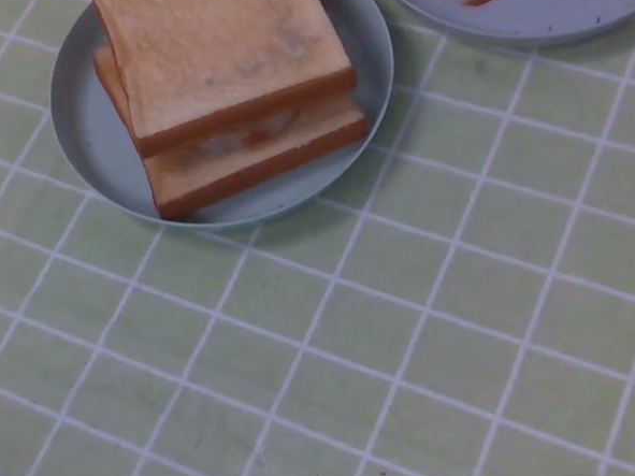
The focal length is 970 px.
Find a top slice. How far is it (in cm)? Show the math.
Pixel: (227, 45)
Endpoints: (119, 72), (320, 3)
Apparent size = √((320 - 119)² + (72 - 3)²) = 213 px
Real size ≈ 10.9 cm
Distance from the camera = focal length · real size / apparent size = 970 · 10.9 / 213 = 49.6 cm
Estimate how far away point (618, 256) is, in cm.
47.0
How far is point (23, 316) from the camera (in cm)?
50.7
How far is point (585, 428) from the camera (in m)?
0.439
